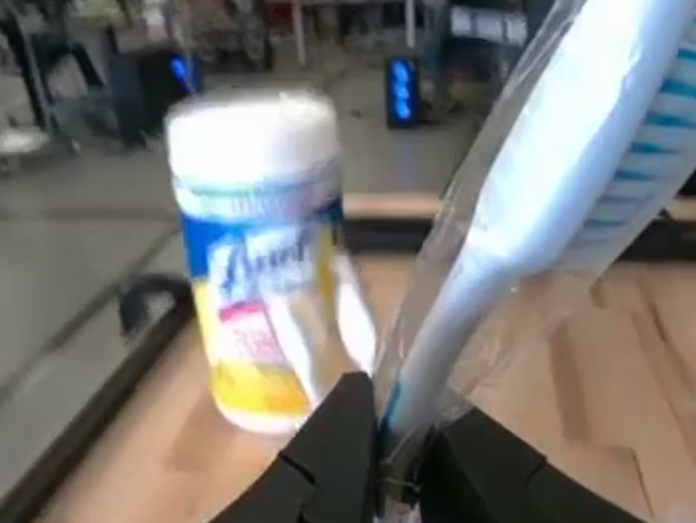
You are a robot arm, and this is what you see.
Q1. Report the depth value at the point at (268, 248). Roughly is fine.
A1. About 39 cm.

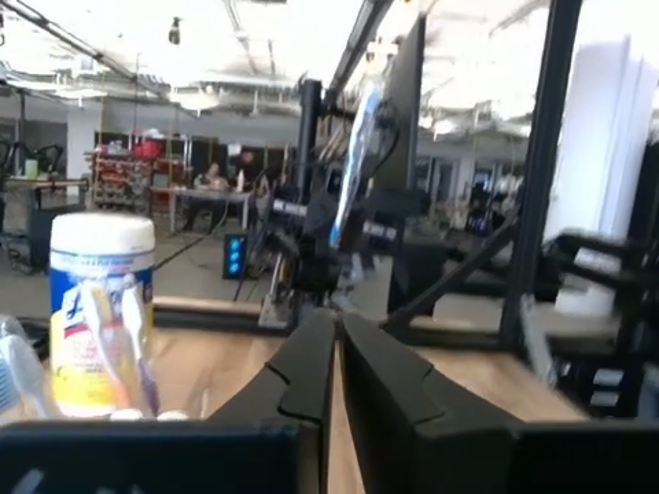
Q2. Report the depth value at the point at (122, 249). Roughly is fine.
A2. About 45 cm.

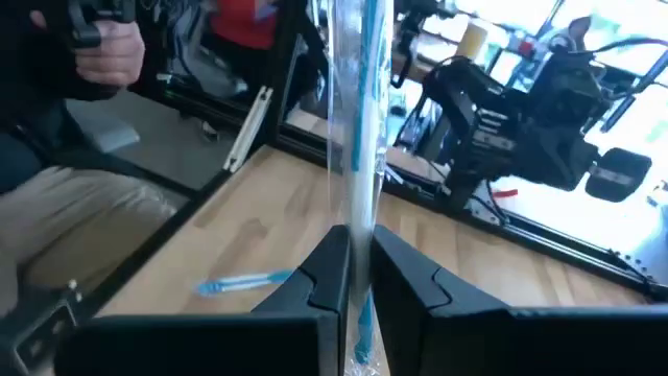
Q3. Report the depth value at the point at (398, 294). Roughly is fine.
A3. About 8 cm.

